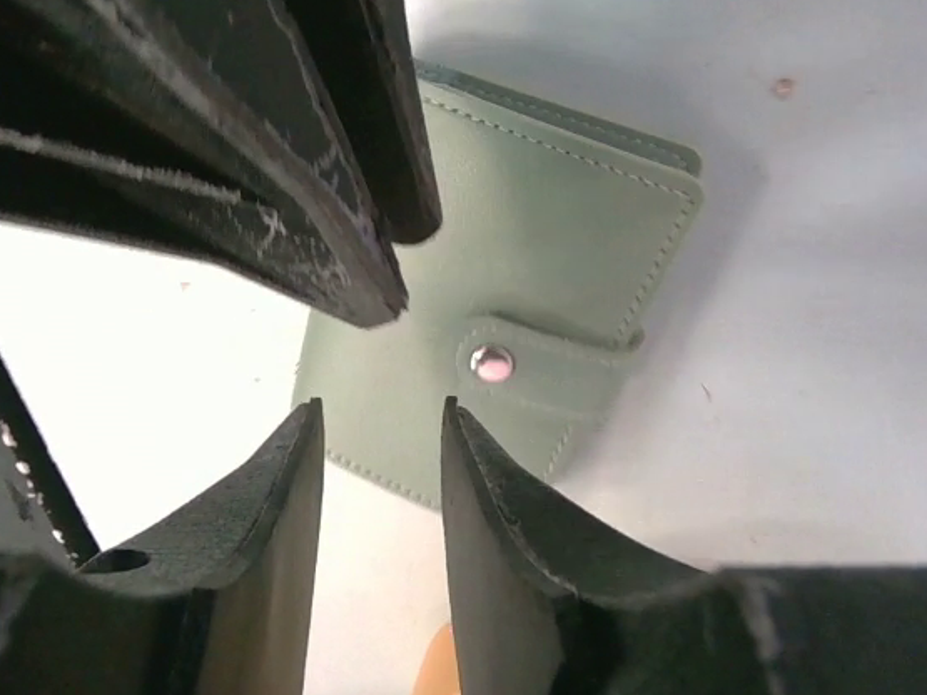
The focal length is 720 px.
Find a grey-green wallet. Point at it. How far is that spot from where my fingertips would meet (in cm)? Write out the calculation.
Where the fingertips would meet: at (380, 418), depth ≈ 14.9 cm
Grey-green wallet: at (572, 192), depth ≈ 14.7 cm
Ahead = object depth - fingertip depth = 14.7 - 14.9 = -0.2 cm
Right of the fingertips ≈ 3.9 cm
Down from the fingertips ≈ -4.6 cm
Total distance = √(ahead² + right² + down²) = √((-0.2)² + 3.9² + (-4.6)²) = 6.0 cm
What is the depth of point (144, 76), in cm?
7.5
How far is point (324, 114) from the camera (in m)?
0.081
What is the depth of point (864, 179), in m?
0.150
